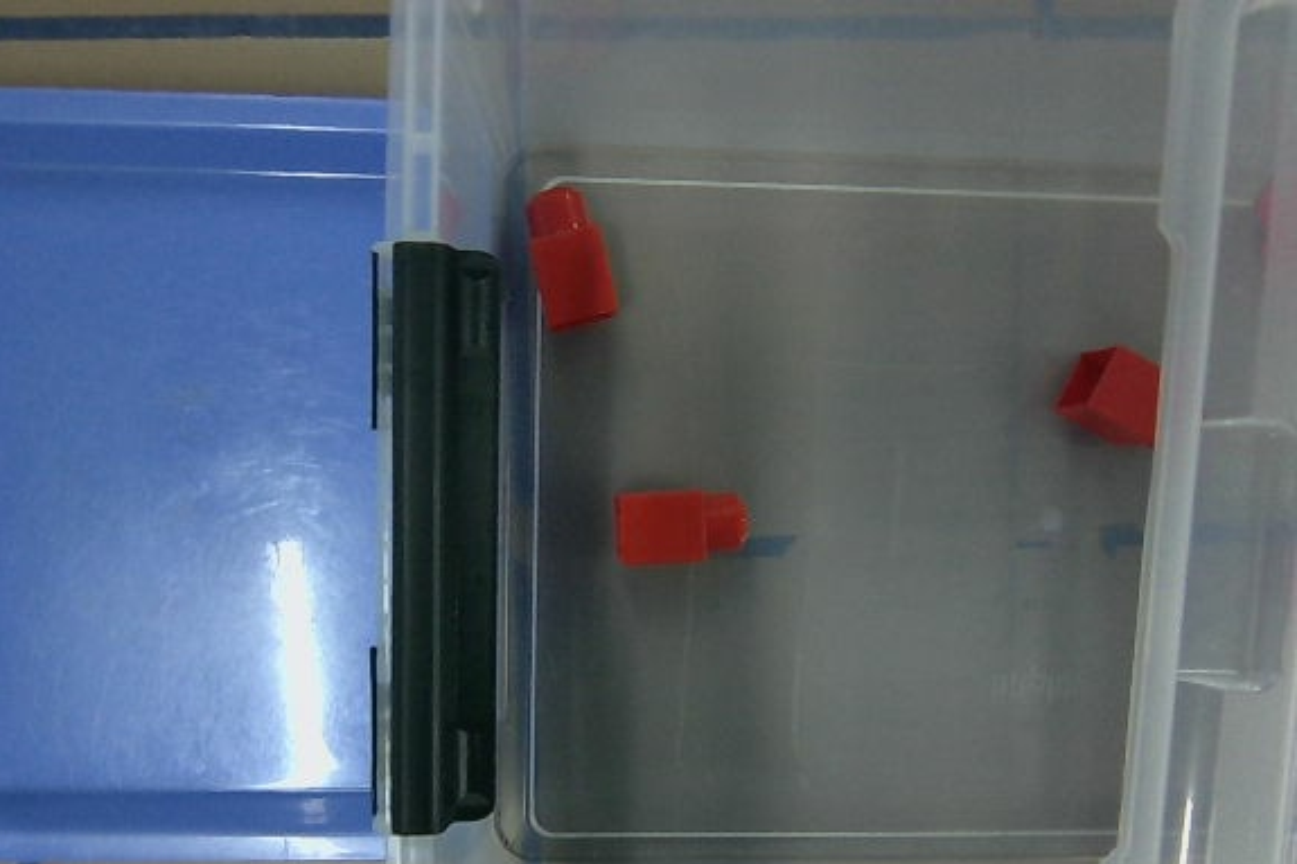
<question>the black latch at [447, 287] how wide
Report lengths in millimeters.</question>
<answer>32 millimeters</answer>
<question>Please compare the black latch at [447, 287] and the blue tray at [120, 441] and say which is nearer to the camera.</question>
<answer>the black latch</answer>
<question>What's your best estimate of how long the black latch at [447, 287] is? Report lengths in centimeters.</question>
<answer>17.5 centimeters</answer>
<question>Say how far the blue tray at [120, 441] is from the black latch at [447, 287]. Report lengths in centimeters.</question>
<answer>24.1 centimeters</answer>
